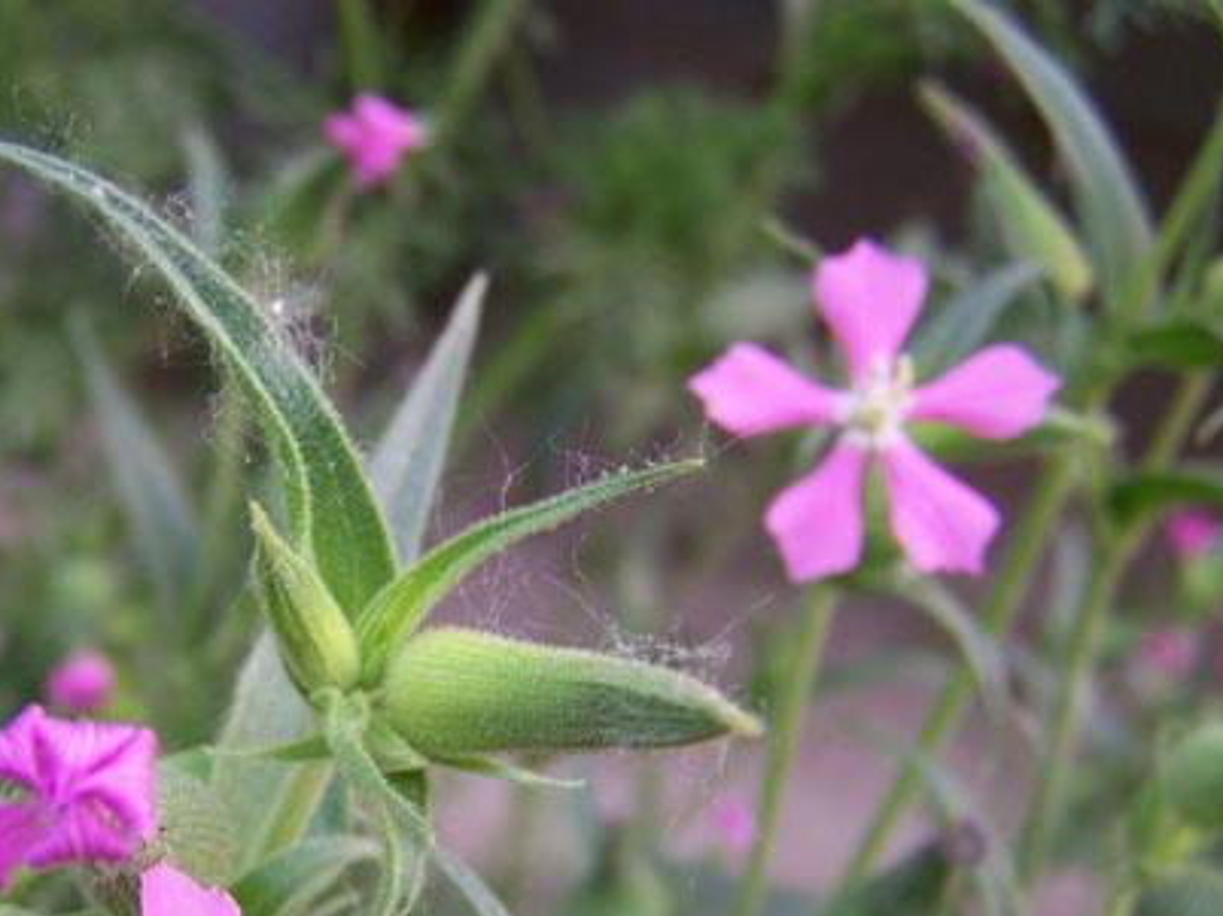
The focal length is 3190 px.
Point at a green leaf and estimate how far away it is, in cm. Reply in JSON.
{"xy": [260, 366], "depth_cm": 18.3}
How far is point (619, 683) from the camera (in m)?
0.170
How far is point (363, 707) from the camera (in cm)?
18.4
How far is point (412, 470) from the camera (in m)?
0.214
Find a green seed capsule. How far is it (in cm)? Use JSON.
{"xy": [543, 698], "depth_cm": 17.5}
